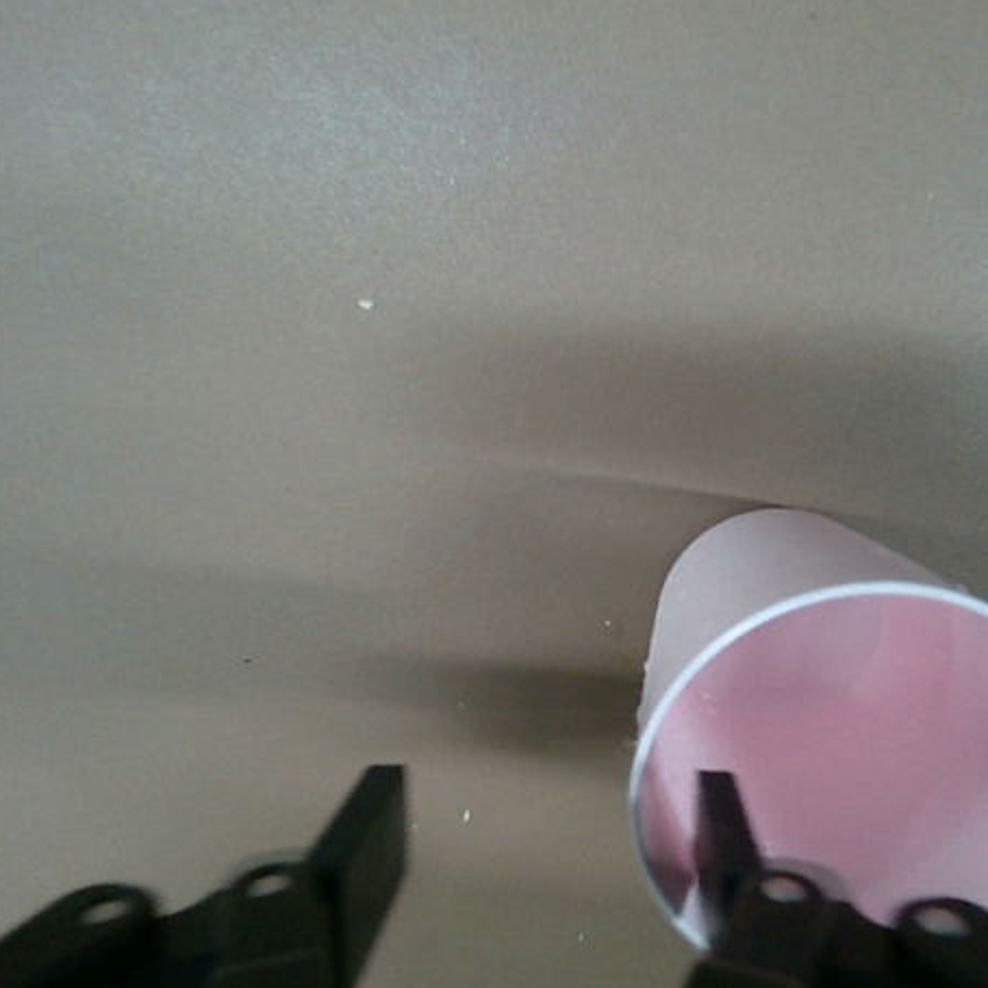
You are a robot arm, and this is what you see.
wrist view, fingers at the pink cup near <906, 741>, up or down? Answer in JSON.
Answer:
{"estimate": "up"}
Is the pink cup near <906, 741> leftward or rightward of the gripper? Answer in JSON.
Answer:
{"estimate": "right"}
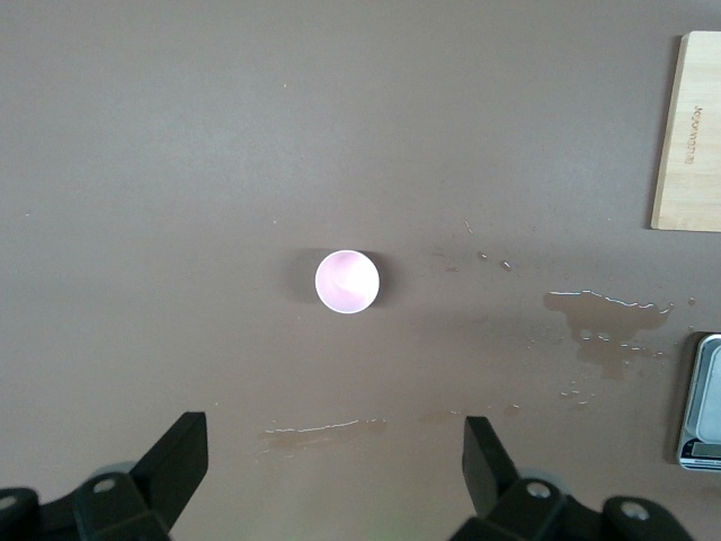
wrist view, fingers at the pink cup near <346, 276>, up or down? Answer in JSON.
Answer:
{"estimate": "up"}
